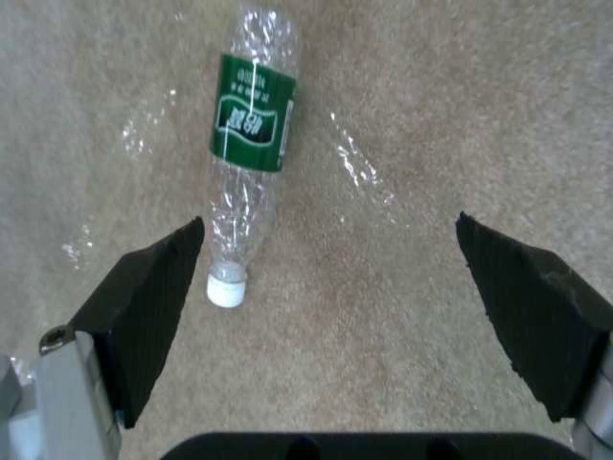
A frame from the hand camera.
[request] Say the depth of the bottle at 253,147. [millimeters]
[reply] 231 mm
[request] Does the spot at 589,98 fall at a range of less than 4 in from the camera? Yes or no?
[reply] no
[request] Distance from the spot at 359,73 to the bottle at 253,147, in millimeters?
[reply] 94 mm
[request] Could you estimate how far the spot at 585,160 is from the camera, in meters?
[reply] 0.202 m
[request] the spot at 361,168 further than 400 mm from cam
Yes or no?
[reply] no
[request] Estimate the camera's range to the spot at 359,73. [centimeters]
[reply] 24.5 cm
